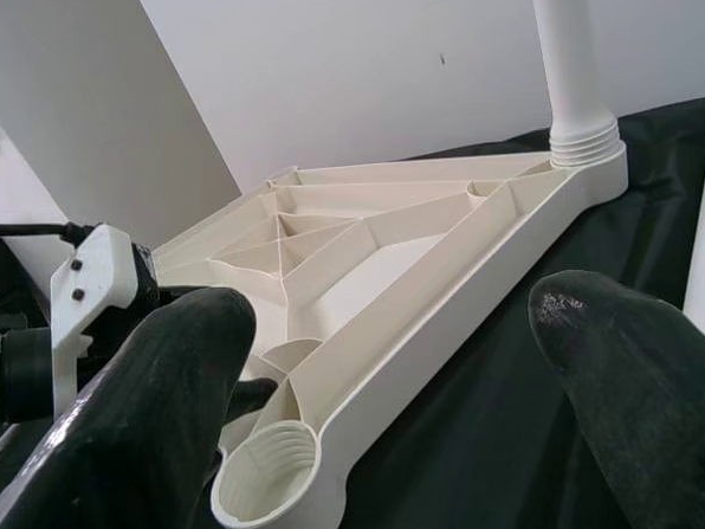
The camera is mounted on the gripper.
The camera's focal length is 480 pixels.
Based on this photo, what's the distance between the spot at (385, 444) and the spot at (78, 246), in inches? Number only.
7.0
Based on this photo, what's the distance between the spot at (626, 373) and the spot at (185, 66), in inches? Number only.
35.7
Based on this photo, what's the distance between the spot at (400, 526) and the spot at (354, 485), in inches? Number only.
1.2
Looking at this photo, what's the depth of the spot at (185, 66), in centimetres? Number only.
83.0
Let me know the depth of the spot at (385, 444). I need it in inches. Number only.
9.4
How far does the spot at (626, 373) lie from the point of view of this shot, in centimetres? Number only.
7.0
